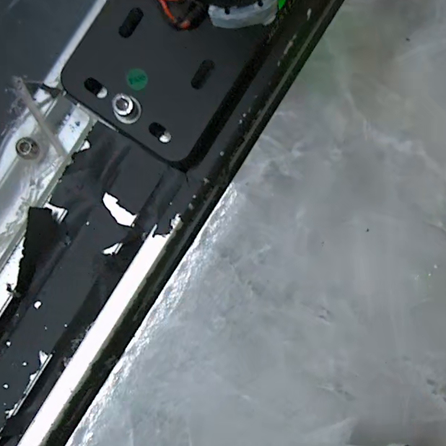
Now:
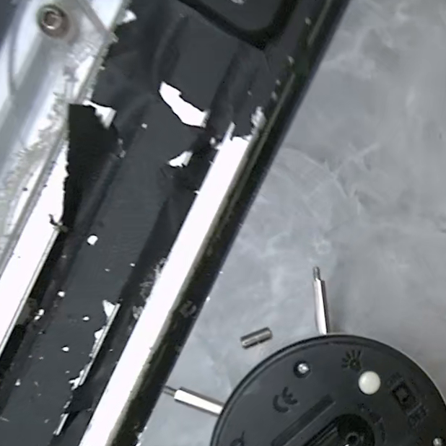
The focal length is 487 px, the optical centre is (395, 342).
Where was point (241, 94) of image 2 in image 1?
[164, 204]
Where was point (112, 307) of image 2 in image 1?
[46, 357]
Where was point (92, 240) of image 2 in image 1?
[37, 305]
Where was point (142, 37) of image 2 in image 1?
[94, 160]
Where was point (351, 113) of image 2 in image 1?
[251, 222]
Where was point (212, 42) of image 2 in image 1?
[147, 165]
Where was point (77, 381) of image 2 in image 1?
[11, 412]
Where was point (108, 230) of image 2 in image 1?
[50, 298]
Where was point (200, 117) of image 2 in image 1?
[131, 219]
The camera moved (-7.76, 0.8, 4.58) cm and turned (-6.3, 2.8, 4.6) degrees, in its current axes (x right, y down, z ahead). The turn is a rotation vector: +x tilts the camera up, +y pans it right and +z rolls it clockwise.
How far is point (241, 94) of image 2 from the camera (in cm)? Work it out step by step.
Match in image 1: (164, 204)
Lens distortion: small, but non-square pixels can throw off triangulation
Depth by eye ≈ 19.3 cm
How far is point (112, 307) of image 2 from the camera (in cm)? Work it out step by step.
Match in image 1: (46, 357)
Lens distortion: small
Corrected for the turn = (46, 357) rotated by (6.3, -2.8, -4.6) degrees = (9, 333)
Parallax in x = 9 - 112 = -103 px
Pixels from centre = 9 - 395 = -386 px
Depth = (focal length · move right - pixels from centre · move ahead) / parallax = (487 · (-7.76) - (-386) · 4.58) / (-103) = (-3779.12 - (-1767.88)) / (-103) = -2011.24 / (-103) = 19.5 cm
